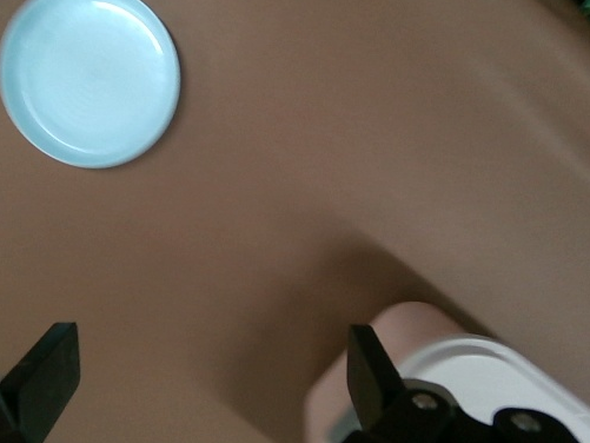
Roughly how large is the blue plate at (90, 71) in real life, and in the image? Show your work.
Actual size ≈ 18.8 cm
Edges: (22, 7), (155, 140)
Size in the image = √((155 − 22)² + (140 − 7)²) = 188 px
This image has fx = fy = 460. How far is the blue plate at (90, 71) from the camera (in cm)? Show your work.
Depth = focal length × actual size ÷ size in the image = 460 × 18.8 ÷ 188 = 46.0 cm
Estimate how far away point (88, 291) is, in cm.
51.4
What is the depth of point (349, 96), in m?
0.471
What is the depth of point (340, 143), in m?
0.479
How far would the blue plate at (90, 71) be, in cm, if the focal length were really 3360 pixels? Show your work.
Depth = focal length × actual size ÷ size in the image = 3360 × 18.8 ÷ 188 = 336.0 cm
